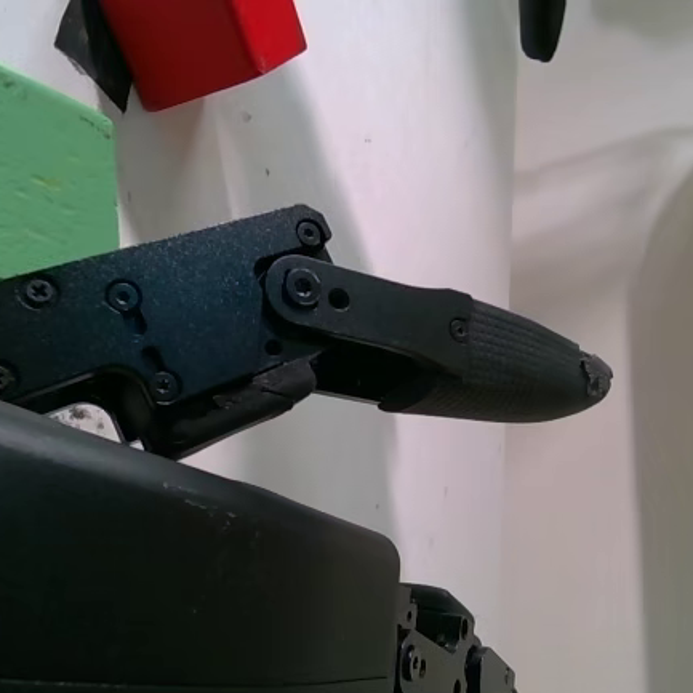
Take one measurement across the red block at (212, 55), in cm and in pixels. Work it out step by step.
Real span ≈ 5.6 cm
Endpoints: (125, 55), (295, 55)
Span in pixels = 295 − 125 = 170 px
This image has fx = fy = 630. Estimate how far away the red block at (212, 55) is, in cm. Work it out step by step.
Distance from the camera = focal length × real span ÷ span in pixels = 630 × 5.6 ÷ 170 = 20.8 cm
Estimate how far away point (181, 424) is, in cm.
8.5
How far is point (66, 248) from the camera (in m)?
0.127
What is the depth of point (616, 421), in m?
0.686
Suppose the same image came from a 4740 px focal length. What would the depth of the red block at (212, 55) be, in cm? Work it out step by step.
Distance from the camera = focal length × real span ÷ span in pixels = 4740 × 5.6 ÷ 170 = 156.1 cm
